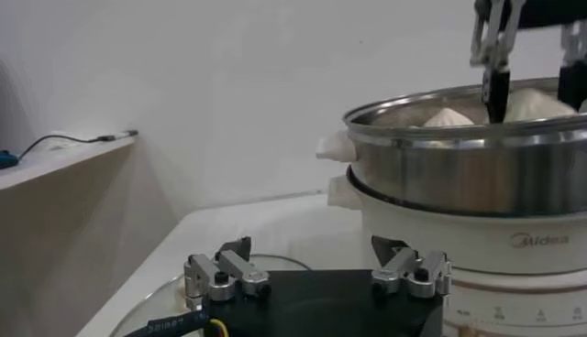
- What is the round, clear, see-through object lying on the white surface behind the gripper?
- A glass lid
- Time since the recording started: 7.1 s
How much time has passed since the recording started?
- 7.1 s
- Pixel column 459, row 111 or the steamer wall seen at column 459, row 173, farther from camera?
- As for pixel column 459, row 111 and the steamer wall seen at column 459, row 173, the farther away is pixel column 459, row 111.
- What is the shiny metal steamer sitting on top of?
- The white electric cooker base
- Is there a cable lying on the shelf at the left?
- Yes
